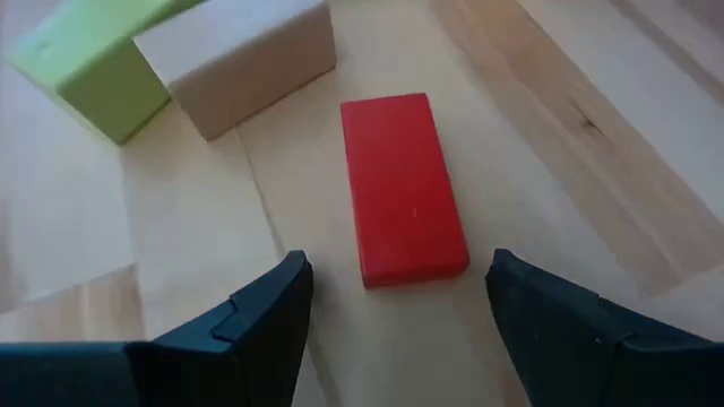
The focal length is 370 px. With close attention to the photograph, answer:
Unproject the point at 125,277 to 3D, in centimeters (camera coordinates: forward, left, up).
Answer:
(11.5, 7.6, -2.2)

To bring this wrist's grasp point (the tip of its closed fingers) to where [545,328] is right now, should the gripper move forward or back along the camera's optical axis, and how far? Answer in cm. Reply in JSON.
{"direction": "back", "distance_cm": 3.3}

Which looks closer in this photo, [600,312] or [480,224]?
[600,312]

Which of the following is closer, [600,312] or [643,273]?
[600,312]

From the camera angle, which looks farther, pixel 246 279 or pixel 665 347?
pixel 246 279

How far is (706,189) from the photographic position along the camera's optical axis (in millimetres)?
121

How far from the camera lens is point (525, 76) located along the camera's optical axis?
146mm

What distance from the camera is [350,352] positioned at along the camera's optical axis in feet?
0.339

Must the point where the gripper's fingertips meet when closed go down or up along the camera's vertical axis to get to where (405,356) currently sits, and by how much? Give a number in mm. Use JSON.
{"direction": "down", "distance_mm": 23}

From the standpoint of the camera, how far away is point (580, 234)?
0.116m

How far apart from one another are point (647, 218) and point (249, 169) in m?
0.135

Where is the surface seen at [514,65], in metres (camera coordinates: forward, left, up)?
(0.148, -0.061, 0.058)

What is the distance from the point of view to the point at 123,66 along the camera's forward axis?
12.2 centimetres

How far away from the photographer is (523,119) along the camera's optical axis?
5.38 inches

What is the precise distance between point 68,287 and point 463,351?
12.3 cm

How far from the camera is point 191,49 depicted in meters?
0.116

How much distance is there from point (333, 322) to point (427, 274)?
1.22 inches

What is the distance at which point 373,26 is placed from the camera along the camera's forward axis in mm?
161

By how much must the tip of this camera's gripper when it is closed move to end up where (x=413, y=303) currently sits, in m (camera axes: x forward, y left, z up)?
(-0.001, -0.004, -0.010)

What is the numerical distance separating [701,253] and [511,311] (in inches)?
2.82

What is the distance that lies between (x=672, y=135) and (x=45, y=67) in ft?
0.700

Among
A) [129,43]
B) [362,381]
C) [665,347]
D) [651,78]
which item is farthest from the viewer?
[651,78]

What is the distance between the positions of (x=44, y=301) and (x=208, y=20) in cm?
10.3

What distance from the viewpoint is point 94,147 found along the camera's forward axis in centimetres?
13.8

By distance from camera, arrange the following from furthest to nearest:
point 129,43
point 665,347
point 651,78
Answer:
point 651,78, point 129,43, point 665,347

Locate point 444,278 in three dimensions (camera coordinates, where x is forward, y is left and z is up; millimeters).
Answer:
(108, -23, -21)

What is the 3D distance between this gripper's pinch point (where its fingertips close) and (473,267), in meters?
0.023
